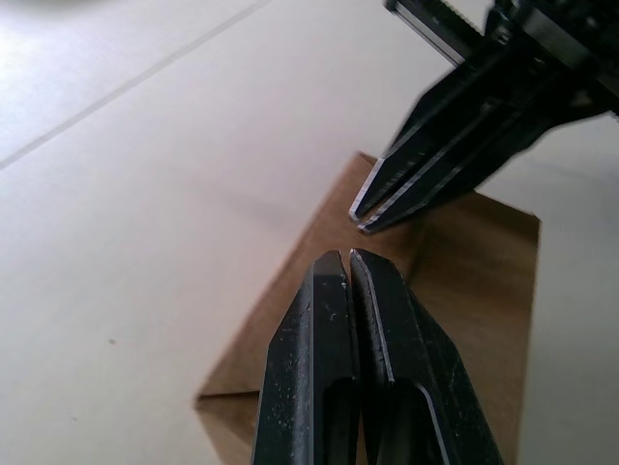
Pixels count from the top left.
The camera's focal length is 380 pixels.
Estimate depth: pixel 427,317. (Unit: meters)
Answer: 0.070
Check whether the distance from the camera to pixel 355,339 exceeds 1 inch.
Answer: Yes
